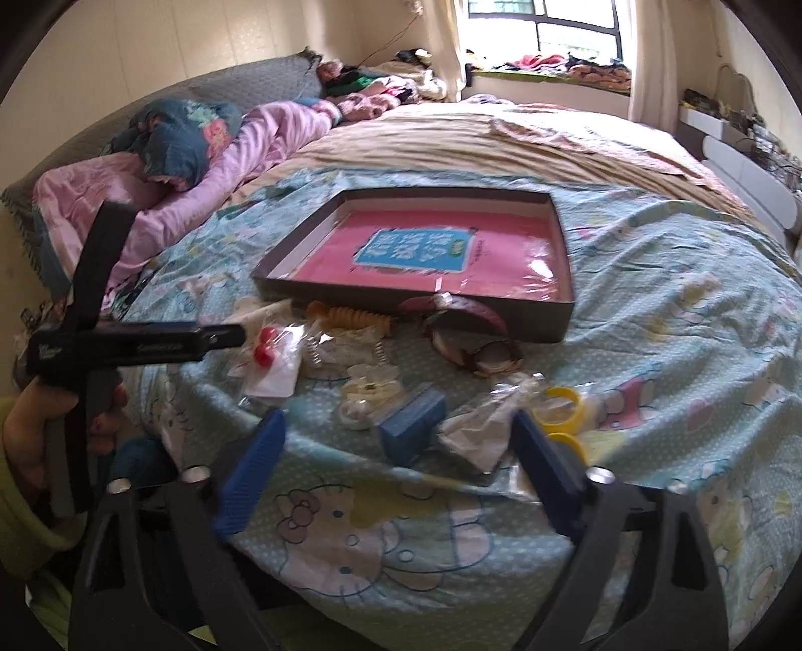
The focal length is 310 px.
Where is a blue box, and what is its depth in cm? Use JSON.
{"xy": [414, 423], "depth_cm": 15.9}
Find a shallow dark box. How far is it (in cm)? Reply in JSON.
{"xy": [564, 281], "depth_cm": 23.8}
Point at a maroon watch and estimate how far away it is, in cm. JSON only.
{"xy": [466, 331], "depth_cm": 24.2}
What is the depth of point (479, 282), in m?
0.278
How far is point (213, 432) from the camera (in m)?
0.208
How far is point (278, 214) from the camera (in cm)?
52.2
